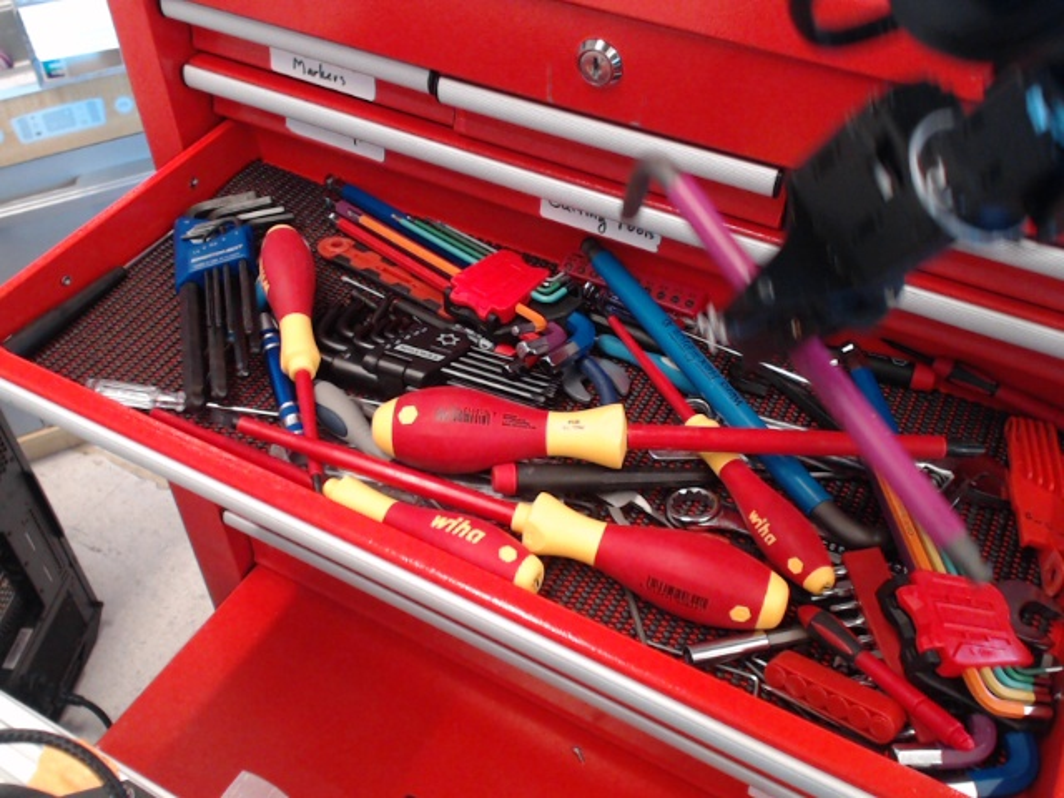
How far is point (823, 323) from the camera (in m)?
0.319
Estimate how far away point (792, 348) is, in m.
0.328
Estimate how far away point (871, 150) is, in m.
0.283
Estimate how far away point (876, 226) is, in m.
0.291
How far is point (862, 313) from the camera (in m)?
0.339
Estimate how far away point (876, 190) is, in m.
0.286
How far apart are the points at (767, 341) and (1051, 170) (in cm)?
12.1
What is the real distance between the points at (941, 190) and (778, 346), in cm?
7.8
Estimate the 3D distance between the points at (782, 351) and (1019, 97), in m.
0.109
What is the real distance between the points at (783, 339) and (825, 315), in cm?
1.6
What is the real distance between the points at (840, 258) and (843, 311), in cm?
4.3
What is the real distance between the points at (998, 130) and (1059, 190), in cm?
2.1
